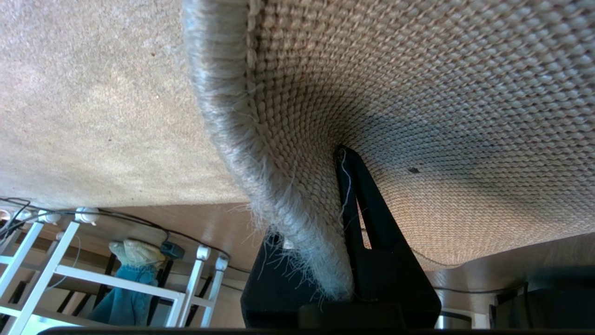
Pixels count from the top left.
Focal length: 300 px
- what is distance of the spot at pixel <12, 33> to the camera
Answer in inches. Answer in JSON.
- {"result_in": 9.2}
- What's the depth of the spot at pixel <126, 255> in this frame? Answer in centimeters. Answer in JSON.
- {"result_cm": 114.1}
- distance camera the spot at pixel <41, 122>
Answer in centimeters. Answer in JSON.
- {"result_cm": 36.7}
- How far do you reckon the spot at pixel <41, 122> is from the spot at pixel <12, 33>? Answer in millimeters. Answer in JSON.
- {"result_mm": 171}
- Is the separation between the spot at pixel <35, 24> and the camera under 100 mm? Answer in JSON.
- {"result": false}
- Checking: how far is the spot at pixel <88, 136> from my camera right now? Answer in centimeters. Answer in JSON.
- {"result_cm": 38.2}
